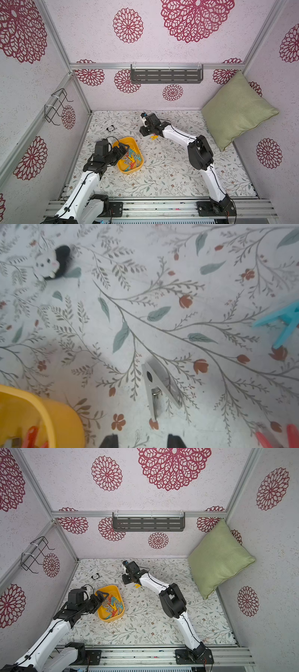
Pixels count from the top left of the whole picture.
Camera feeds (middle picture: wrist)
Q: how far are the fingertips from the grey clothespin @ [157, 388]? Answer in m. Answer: About 0.097 meters.
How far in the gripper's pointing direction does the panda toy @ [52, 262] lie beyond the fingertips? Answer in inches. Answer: About 8.3 inches.
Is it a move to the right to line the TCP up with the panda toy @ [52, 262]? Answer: Nope.
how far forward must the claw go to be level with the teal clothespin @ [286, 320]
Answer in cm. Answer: About 10.3 centimeters.
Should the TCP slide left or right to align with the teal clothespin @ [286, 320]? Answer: Right.
